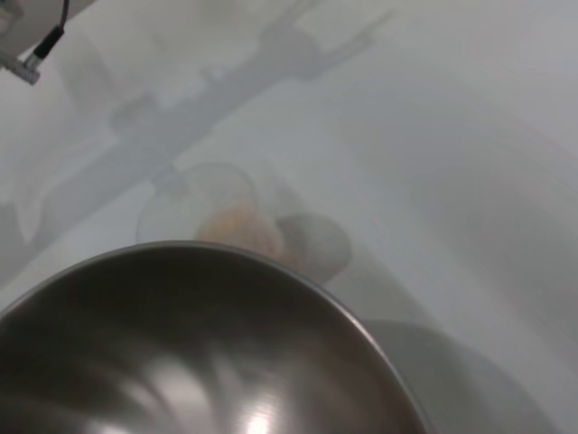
- Determine whether the point at x=312, y=225 is located at a distance greater than 0.7 metres from the camera. Format: JSON
- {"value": false}
- distance camera the point at x=449, y=180
(Unit: m) Round it. Format: JSON
- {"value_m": 0.37}
- Is the camera closer to the point at x=68, y=174 than to the point at x=326, y=268? Format: JSON
- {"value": false}
- What is the distance between the camera and the point at x=354, y=201? (Unit: m) Round it. Format: JSON
- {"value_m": 0.38}
- Compute the depth of the point at x=406, y=121 in camera coordinates. (Unit: m) Round it. Format: JSON
- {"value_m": 0.40}
